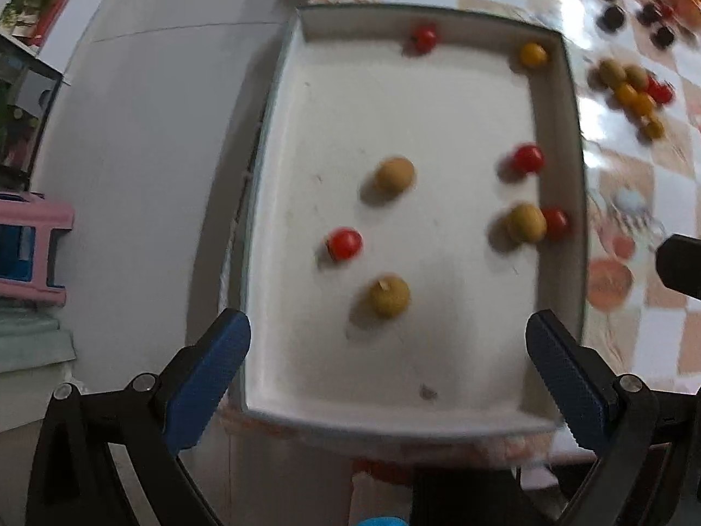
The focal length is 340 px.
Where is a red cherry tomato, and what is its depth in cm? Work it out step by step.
Position in the image: (343, 245)
Edges: (328, 251), (360, 235)
Apparent size = √((360 - 328)² + (251 - 235)²) = 36 px
Real size ≈ 2.2 cm
Depth = focal length · real size / apparent size = 340 · 2.2 / 36 = 20.8 cm
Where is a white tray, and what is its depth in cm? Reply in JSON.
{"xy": [352, 102], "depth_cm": 23.7}
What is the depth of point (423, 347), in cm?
20.8
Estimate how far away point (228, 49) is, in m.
0.890
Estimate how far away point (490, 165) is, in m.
0.228
